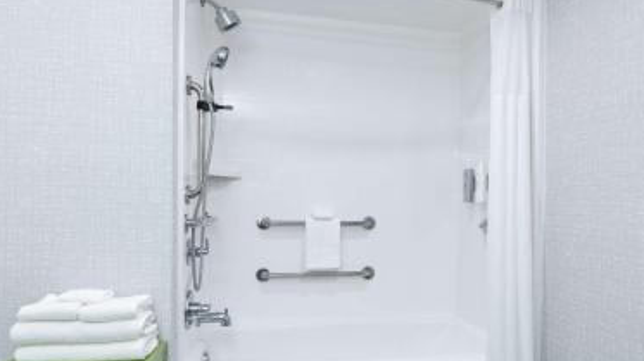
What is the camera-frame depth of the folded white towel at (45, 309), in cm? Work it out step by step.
Edge pixels: (19, 308), (82, 307)
Physical span parallel to the image plane ~ 18.0 cm
Span in pixels = sqrt((82 - 19)**2 + (308 - 307)**2) = 63 px
Focal length ~ 480 px
Depth = focal length * physical span / span in pixels = 480 * 18.0 / 63 = 137.1 cm
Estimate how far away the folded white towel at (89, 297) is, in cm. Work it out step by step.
Edge pixels: (57, 296), (114, 296)
Physical span parallel to the image plane ~ 17.3 cm
Span in pixels = 114 - 57 = 57 px
Depth = focal length * physical span / span in pixels = 480 * 17.3 / 57 = 145.7 cm
